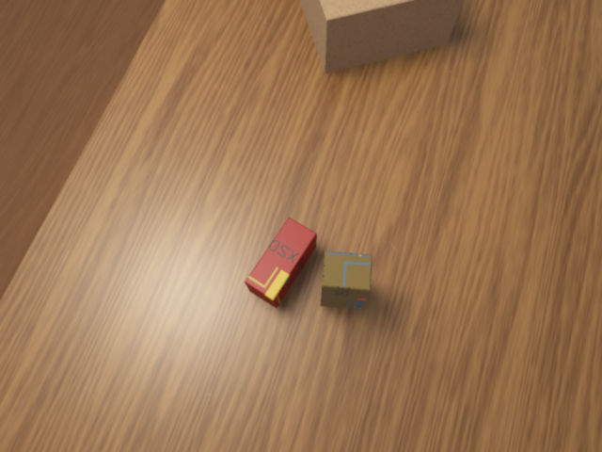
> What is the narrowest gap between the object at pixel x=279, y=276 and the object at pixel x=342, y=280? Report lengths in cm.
roughly 1.8 centimeters
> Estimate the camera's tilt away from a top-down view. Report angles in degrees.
roughly 19°
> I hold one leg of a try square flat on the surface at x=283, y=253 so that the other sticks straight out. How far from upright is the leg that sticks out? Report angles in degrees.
roughly 0°
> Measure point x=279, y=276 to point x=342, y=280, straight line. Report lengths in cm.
roughly 6.0 centimeters
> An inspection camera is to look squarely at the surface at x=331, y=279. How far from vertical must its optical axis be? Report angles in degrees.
roughly 0°
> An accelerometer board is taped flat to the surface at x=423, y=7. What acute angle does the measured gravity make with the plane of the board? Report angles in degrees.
roughly 0°
